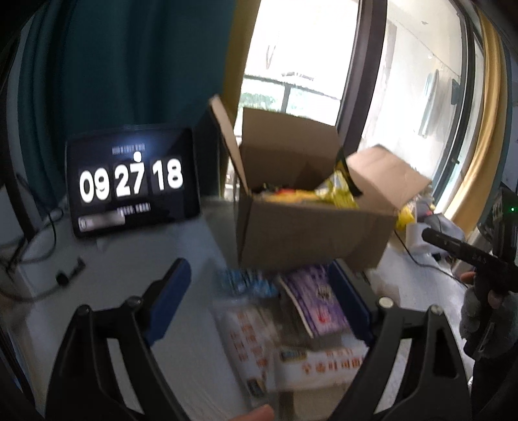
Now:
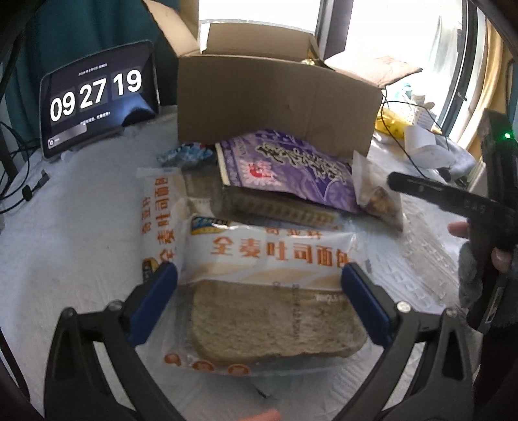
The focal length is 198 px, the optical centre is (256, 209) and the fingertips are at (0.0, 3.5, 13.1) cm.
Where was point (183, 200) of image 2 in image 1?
[268, 336]
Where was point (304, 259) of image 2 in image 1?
[345, 367]
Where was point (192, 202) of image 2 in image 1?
[273, 336]
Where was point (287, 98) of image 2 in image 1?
[331, 237]
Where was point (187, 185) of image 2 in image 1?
[264, 320]
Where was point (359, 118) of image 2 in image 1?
[378, 242]
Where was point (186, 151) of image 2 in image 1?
[254, 284]
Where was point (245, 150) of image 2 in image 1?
[310, 297]
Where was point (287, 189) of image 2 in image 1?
[338, 327]
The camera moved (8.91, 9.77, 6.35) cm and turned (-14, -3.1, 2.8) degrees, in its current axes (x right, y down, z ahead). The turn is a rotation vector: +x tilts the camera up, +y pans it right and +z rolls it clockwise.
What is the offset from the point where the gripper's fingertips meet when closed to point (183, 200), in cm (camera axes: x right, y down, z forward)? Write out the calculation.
Match in image 1: (268, 336)
Lens distortion: significant, but it mostly cancels in the depth
Corrected for the turn = (268, 336) rotated by (14, 3.1, -2.8) degrees = (281, 276)
Disparity in x = 281 - 183 = 98 px
Pixels from centre = 281 - 256 = 25 px
Depth = (focal length × move right - pixels from centre × move ahead) / disparity = (198 × 8.91 - 25 × 6.35) / 98 = (1764.18 - 158.75) / 98 = 1605.43 / 98 = 16.4 cm
Right of the camera ≈ -6.3 cm
Down from the camera ≈ -0.8 cm
From the fingertips = (right, down, depth) - fingertips = (-6.3, -0.8, 16.4) - (0.0, 3.5, 13.1) = (-6.3, -4.3, 3.3) cm
Would closing now pinch that exact spot? no
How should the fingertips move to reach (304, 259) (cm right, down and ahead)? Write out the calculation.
Match in image 1: (345, 367)
Lens distortion: too large to triangulate
Estimated depth ≈ 11.5 cm
Right of the camera = (x - centre x) × depth / focal length = (304 - 256) × 11.5 / 198 = 2.8 cm
Down from the camera = (y - centre y) × depth / focal length = (259 - 209) × 11.5 / 198 = 2.9 cm
From the fingertips = (right, down, depth) - fingertips = (2.8, 2.9, 11.5) - (0.0, 3.5, 13.1) = (2.8, -0.6, -1.6) cm
Would closing now pinch that exact spot? maybe
